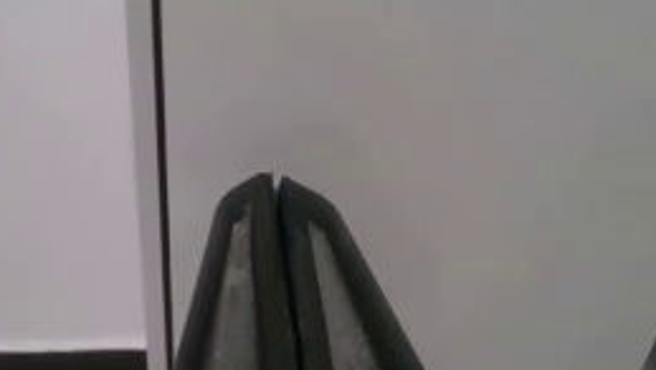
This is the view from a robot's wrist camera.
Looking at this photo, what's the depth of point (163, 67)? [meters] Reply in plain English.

The distance between the lens and point (163, 67) is 0.336 m.

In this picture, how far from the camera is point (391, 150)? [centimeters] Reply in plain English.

In camera coordinates, point (391, 150) has a depth of 38.1 cm.

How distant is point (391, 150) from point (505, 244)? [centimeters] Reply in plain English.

Straight-line distance, point (505, 244) to point (391, 150): 8.6 cm.

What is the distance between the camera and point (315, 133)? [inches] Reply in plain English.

From where the picture was taken, point (315, 133) is about 14.5 in away.

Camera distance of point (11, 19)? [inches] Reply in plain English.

The estimated depth of point (11, 19) from the camera is 25.1 in.

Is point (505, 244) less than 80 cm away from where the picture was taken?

Yes

